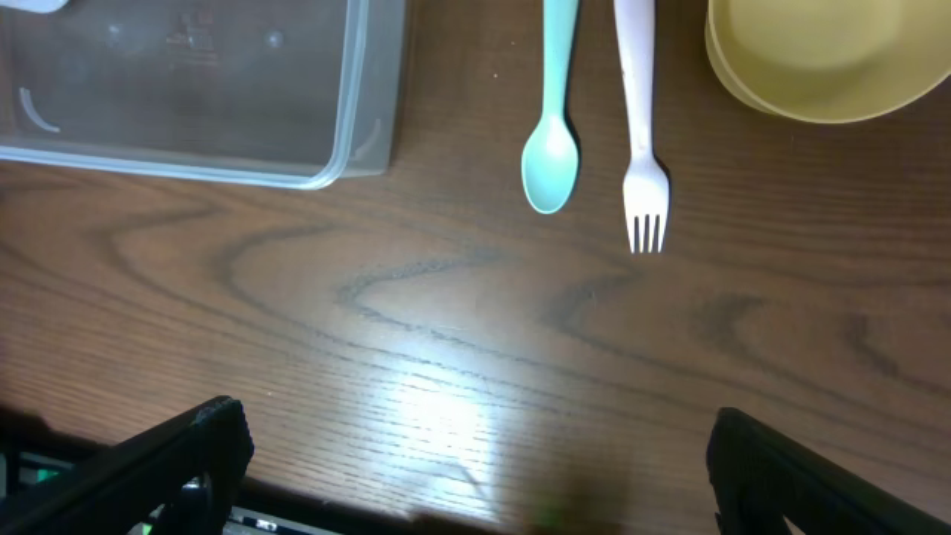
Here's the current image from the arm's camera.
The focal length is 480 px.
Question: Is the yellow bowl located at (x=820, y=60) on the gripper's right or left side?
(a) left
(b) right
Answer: b

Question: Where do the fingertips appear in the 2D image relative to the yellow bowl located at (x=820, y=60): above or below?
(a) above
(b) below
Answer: b

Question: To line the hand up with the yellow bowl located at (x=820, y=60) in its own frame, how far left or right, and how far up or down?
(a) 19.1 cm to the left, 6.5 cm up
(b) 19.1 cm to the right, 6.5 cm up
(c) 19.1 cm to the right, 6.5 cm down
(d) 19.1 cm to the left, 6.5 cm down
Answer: b

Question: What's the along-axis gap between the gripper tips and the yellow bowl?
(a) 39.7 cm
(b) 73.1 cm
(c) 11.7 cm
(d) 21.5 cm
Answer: d

